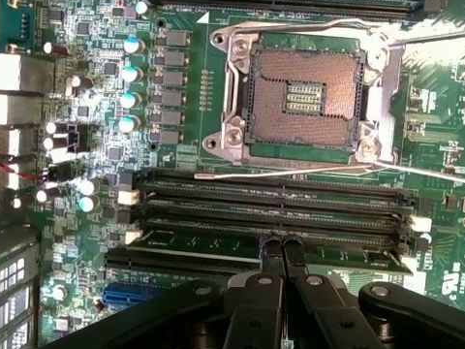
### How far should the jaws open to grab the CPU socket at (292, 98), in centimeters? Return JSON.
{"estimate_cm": 6.0}

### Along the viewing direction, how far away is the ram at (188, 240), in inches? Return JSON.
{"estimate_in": 7.6}

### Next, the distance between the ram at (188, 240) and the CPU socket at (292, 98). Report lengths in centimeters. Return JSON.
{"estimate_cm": 9.1}

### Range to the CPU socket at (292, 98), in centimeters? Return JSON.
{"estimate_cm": 20.0}

